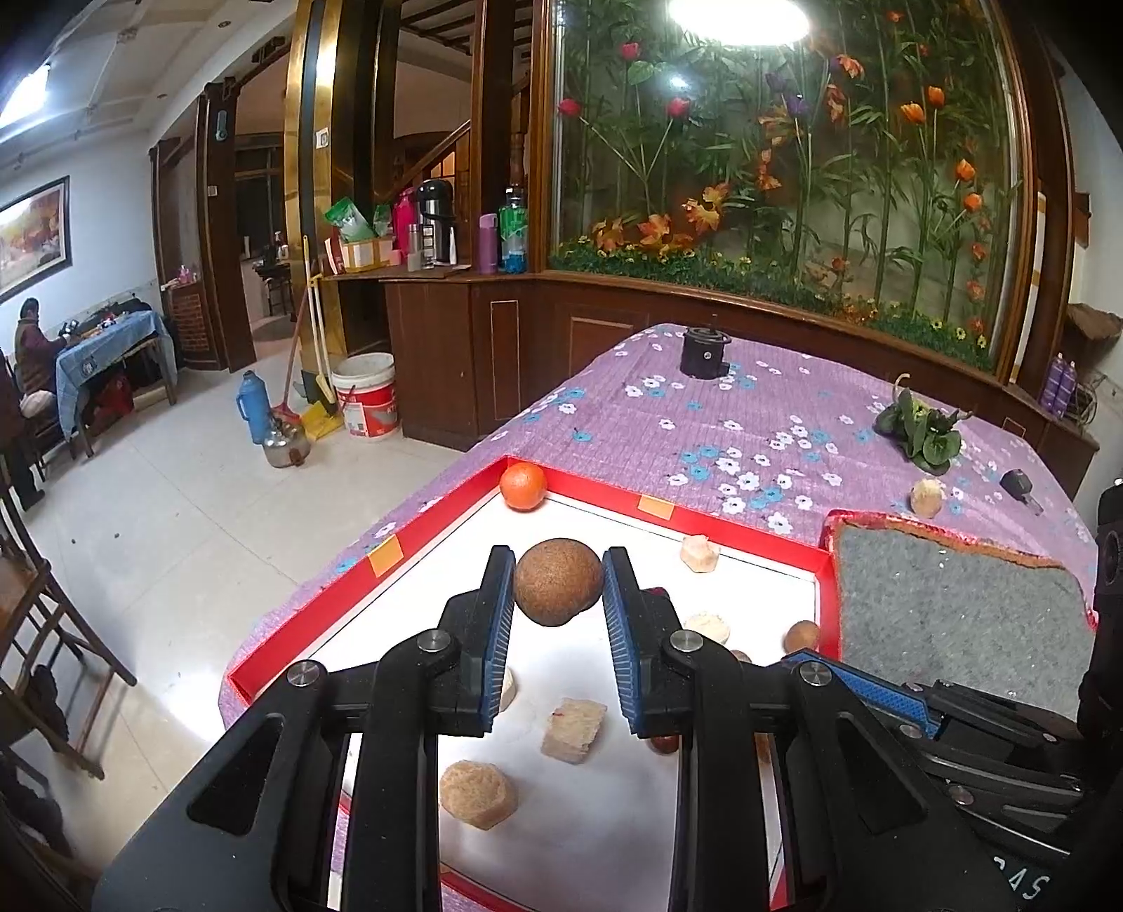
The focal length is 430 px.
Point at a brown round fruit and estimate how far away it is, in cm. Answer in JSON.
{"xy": [559, 581], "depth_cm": 10.5}
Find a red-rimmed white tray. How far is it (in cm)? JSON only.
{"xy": [394, 555], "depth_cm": 24.7}
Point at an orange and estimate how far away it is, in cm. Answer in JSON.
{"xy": [523, 486], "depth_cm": 30.9}
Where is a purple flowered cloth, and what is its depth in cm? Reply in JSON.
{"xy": [738, 421], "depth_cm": 46.8}
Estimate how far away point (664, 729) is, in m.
0.065
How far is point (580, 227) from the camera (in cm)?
140.4
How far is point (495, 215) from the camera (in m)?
1.353
